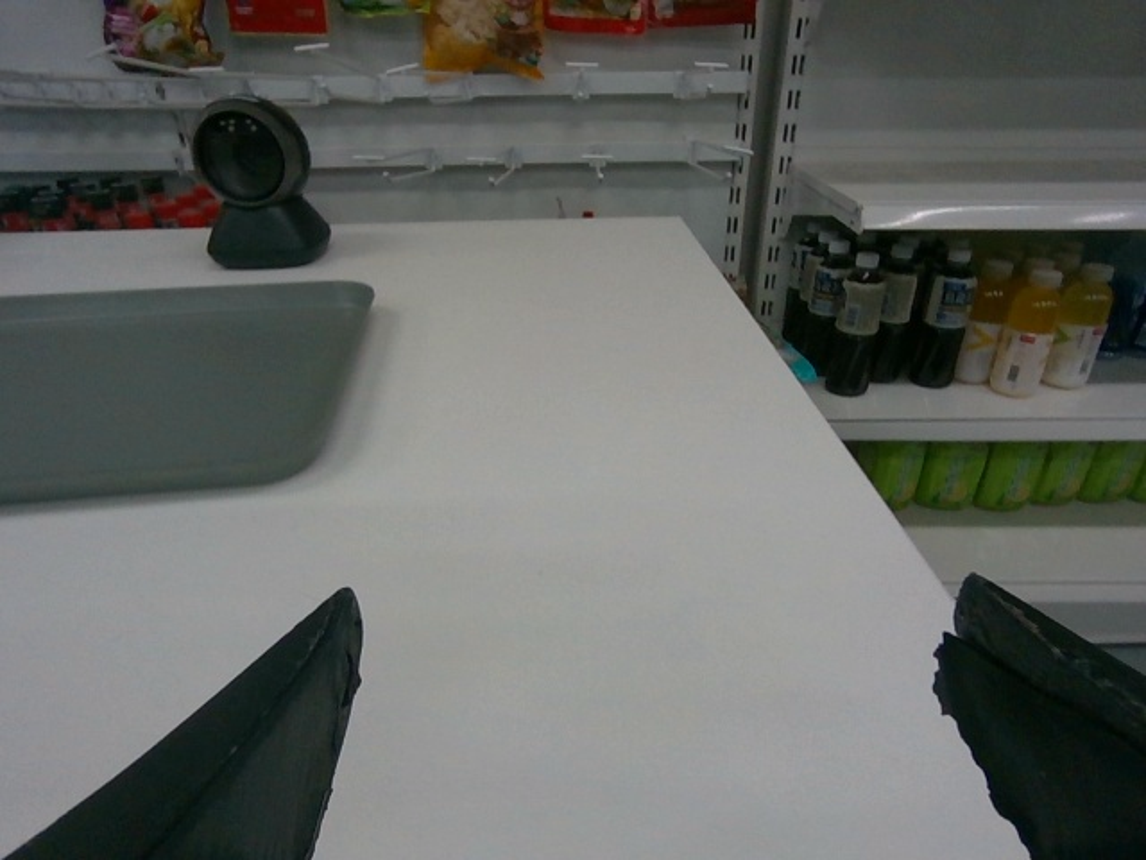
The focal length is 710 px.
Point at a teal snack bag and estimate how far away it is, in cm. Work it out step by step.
Location: (953, 464)
Edges: (922, 466), (977, 481)
Span in the image = √((977 − 922)² + (481 − 466)²) = 57 px
Actual span ≈ 10.1 cm
Distance from the camera = focal length × actual span ÷ span in the image = 710 × 10.1 ÷ 57 = 125.8 cm
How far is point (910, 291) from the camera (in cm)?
106.2
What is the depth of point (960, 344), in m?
1.095
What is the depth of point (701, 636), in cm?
24.8
